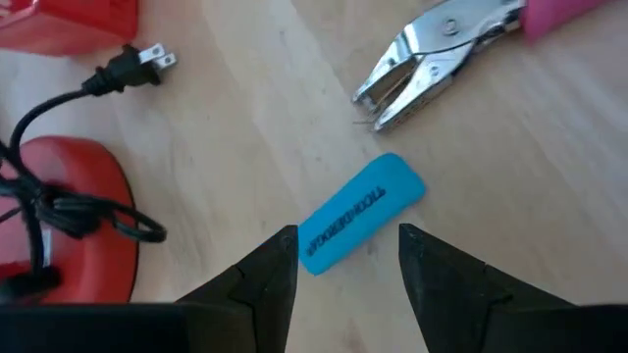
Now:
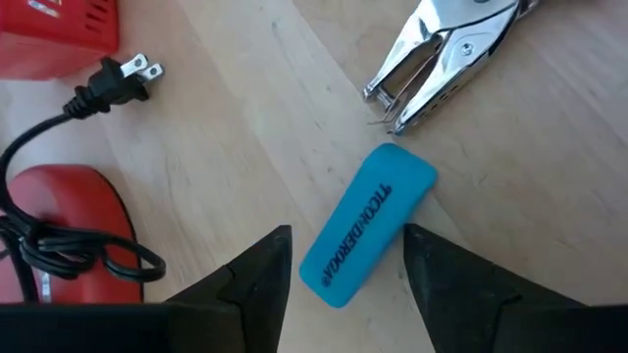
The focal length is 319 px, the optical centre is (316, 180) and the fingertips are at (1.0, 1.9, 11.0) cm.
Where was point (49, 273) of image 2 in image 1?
[57, 231]
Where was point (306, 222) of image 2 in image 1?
[295, 203]
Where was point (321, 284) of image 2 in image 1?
[305, 254]
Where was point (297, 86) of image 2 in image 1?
[297, 87]
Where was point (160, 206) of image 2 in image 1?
[161, 181]
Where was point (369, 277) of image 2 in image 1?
[350, 253]
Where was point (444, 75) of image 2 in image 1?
[417, 89]
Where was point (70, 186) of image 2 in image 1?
[78, 157]
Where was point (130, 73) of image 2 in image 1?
[146, 59]
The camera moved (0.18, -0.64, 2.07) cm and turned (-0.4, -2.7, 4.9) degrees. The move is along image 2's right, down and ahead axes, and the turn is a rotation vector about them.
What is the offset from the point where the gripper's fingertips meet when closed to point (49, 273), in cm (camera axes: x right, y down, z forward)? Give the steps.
Match in image 1: (57, 231)
Lens distortion: small
Corrected for the turn = (57, 231) rotated by (0.4, 2.7, -4.9) degrees = (86, 247)
Disparity in x = 86 - 49 = 37 px
Pixels from centre = 86 - 316 = -230 px
Depth = (focal length · move right - pixels from centre · move ahead) / disparity = (319 · 0.18 - (-230) · 2.07) / 37 = (57.42 - (-476.1)) / 37 = 533.52 / 37 = 14.4 cm
Right of the camera = (x - centre x) · depth / focal length = (49 - 316) · 14.4 / 319 = -12.1 cm
Down from the camera = (y - centre y) · depth / focal length = (273 - 180) · 14.4 / 319 = 4.2 cm
Offset = (right, down, depth) - fingertips = (-12.1, 4.2, 14.4) - (1.0, 1.9, 11.0) = (-13.1, 2.3, 3.4) cm
Would closing now pinch that exact spot? no
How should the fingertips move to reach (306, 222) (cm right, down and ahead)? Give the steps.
Match in image 1: (295, 203)
Lens distortion: small
Corrected for the turn = (295, 203) rotated by (0.4, 2.7, -4.9) degrees = (312, 202)
Disparity in y = 202 - 222 = -20 px
Pixels from centre = 202 - 180 = 22 px
Depth = (focal length · move down - pixels from centre · move ahead) / disparity = (319 · (-0.64) - 22 · 2.07) / (-20) = (-204.16 - 45.54) / (-20) = -249.7 / (-20) = 12.5 cm
Right of the camera = (x - centre x) · depth / focal length = (306 - 316) · 12.5 / 319 = -0.4 cm
Down from the camera = (y - centre y) · depth / focal length = (222 - 180) · 12.5 / 319 = 1.6 cm
Offset = (right, down, depth) - fingertips = (-0.4, 1.6, 12.5) - (1.0, 1.9, 11.0) = (-1.4, -0.3, 1.5) cm
Would closing now pinch that exact spot? no
